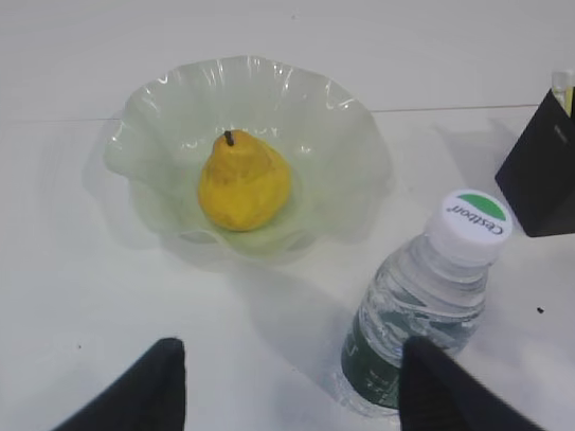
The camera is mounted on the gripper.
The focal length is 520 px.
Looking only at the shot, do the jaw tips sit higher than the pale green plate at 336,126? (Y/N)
N.
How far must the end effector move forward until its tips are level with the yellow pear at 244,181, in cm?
26.2 centimeters along the approach axis.
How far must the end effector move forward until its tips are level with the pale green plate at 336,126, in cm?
36.0 centimeters along the approach axis.
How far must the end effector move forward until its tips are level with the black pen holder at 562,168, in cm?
29.6 centimeters along the approach axis.
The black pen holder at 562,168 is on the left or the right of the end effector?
Right!
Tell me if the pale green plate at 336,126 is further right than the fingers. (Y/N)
Y
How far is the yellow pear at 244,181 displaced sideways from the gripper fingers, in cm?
Looks like 3.2 centimeters to the left.
